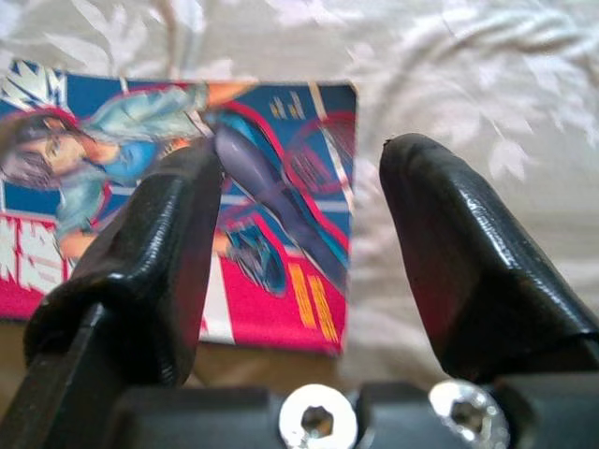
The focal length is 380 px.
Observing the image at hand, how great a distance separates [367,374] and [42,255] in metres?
0.170

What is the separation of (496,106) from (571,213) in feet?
0.273

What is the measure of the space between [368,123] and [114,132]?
6.04 inches

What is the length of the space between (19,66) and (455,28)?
0.975ft

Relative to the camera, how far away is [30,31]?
264mm

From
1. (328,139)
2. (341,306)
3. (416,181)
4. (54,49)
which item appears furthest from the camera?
(54,49)

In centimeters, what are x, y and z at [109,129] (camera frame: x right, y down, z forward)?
(-11.0, -5.3, 21.9)

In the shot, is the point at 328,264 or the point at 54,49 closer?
the point at 328,264

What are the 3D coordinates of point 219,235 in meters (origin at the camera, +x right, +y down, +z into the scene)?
(-0.040, 0.008, 0.192)

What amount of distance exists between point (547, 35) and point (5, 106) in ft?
1.209

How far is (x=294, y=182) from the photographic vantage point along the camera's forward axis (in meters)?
0.202

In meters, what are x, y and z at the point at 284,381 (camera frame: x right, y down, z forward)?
(-0.006, 0.076, 0.176)

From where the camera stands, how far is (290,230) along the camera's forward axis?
19.2 cm

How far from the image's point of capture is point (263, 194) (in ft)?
0.658

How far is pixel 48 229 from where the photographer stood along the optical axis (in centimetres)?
19.1

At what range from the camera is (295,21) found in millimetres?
276

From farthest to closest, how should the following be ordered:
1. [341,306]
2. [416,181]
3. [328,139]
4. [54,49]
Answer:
1. [54,49]
2. [328,139]
3. [341,306]
4. [416,181]

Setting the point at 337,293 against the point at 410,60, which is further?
the point at 410,60

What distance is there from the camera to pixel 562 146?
230 millimetres

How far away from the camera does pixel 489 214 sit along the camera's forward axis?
0.201 feet

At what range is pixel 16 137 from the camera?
21.2 cm

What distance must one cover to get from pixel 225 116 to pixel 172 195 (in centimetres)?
16.6

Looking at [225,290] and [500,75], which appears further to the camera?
[500,75]
